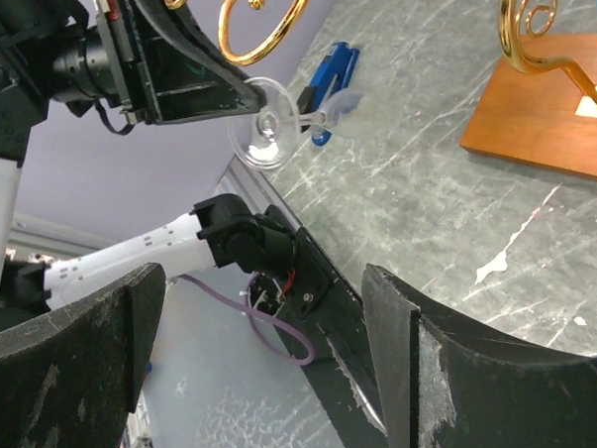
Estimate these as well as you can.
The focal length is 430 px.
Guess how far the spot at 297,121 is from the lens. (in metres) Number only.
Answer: 0.307
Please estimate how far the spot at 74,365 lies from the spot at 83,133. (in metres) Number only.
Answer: 0.716
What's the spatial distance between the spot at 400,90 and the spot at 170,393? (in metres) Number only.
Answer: 0.635
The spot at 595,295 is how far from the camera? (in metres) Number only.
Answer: 0.340
